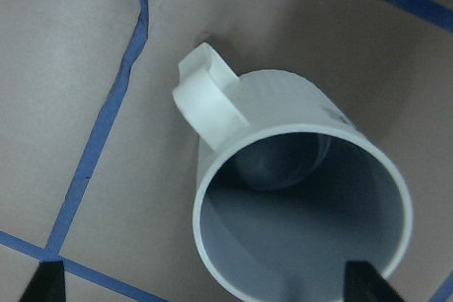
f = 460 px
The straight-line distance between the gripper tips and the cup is 0.12 m.
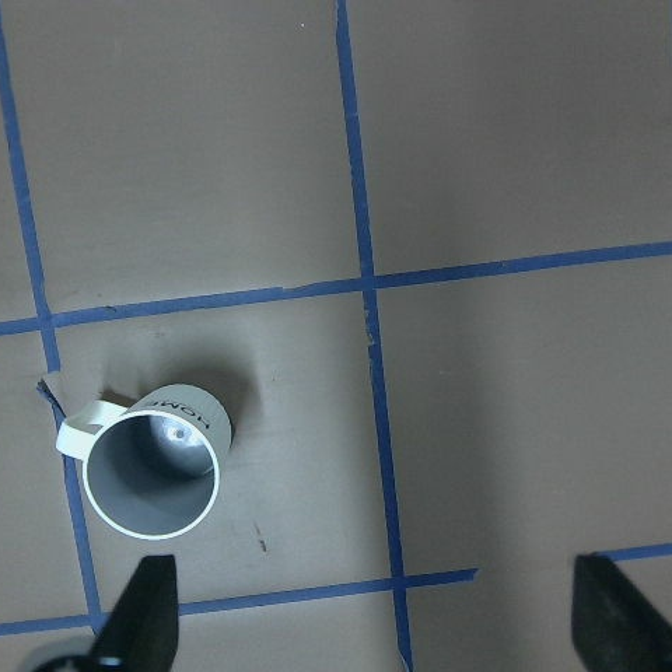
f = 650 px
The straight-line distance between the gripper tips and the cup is 0.36 m.
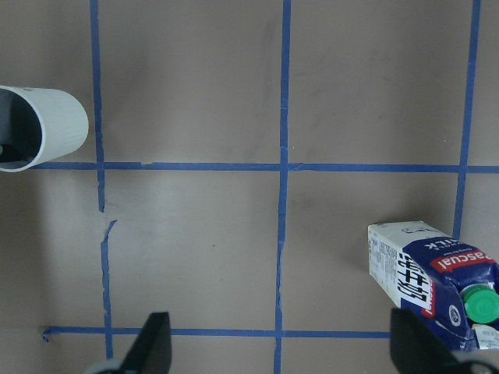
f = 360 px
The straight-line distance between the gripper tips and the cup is 0.32 m.
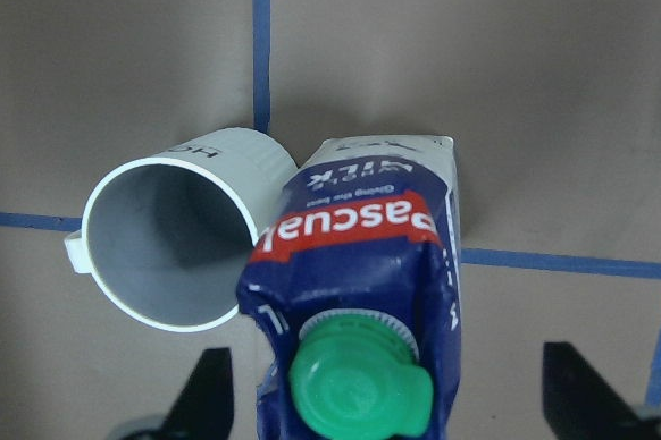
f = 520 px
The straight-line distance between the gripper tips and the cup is 0.21 m.
